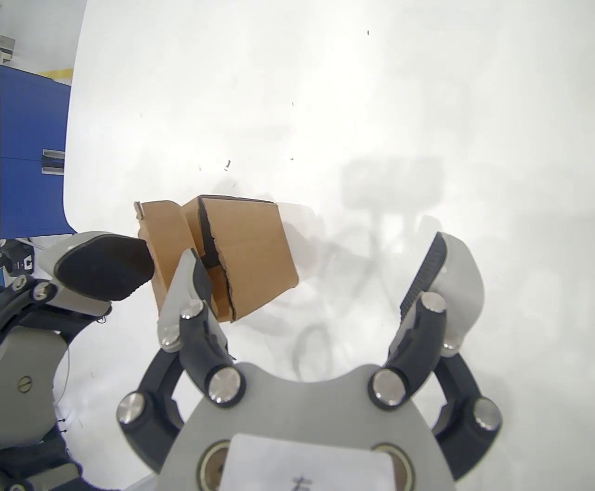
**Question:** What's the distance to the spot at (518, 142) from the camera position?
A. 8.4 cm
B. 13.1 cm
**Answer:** B. 13.1 cm

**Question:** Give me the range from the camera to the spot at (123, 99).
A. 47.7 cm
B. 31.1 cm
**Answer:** B. 31.1 cm

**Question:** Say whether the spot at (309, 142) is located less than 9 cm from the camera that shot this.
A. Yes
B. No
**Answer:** B. No

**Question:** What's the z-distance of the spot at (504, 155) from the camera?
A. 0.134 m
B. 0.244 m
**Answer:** A. 0.134 m

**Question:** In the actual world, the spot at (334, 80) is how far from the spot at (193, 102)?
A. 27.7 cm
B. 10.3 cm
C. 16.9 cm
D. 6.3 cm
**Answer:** C. 16.9 cm

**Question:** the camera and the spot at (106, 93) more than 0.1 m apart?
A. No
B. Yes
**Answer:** B. Yes

